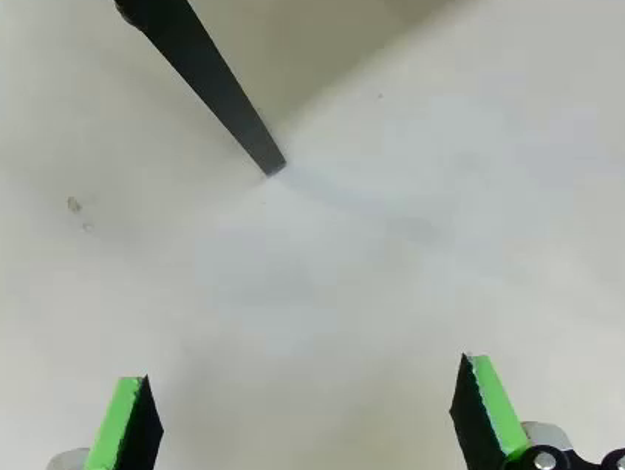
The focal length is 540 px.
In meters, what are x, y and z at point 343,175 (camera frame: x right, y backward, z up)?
(0.014, -0.237, 0.027)

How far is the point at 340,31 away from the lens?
0.24 m

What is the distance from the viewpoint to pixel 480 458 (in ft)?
0.35

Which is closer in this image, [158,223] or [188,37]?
[188,37]

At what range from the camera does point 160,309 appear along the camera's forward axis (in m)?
0.24

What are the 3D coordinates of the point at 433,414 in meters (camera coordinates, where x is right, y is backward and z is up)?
(0.055, -0.226, -0.079)

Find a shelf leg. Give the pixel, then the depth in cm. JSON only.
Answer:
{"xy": [191, 65], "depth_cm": 12.0}

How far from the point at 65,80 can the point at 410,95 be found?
17.4 cm

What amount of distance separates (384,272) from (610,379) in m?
0.12

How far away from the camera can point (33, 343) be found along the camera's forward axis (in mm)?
241

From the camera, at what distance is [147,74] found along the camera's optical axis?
0.25 metres

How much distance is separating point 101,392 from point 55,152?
0.400 feet

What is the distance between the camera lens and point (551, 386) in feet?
0.73

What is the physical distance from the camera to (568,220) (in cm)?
22.8

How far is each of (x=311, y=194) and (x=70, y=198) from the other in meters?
0.12

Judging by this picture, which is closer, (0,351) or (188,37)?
(188,37)

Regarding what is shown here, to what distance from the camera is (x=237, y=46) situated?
0.807 ft
